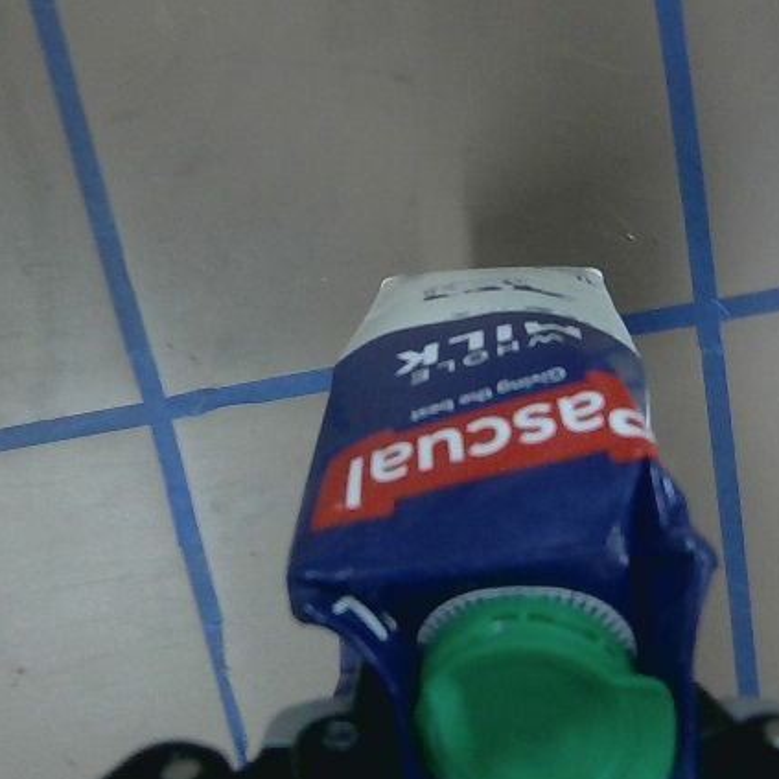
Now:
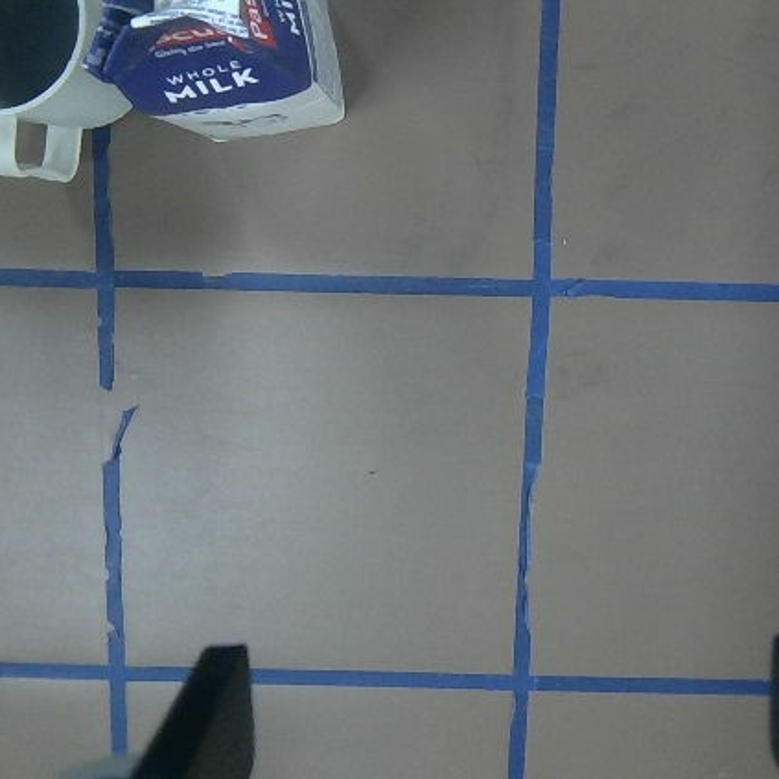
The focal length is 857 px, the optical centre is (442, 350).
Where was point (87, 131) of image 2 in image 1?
out of view
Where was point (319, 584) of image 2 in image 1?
out of view
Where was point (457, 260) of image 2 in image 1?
[40, 400]
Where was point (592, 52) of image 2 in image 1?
[128, 96]
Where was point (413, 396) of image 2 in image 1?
[41, 575]
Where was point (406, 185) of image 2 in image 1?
out of view
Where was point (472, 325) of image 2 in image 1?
[85, 474]
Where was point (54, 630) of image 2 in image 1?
out of view
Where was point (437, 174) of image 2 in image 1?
out of view
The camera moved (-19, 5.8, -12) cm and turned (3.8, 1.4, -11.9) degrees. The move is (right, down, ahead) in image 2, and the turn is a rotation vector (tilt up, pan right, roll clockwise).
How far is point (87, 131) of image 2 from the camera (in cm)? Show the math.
Same point in image 1: out of view, so can't triangulate
Depth ~ 46.9 cm
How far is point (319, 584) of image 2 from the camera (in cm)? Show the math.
Same point in image 1: out of view, so can't triangulate
Depth ~ 50.9 cm
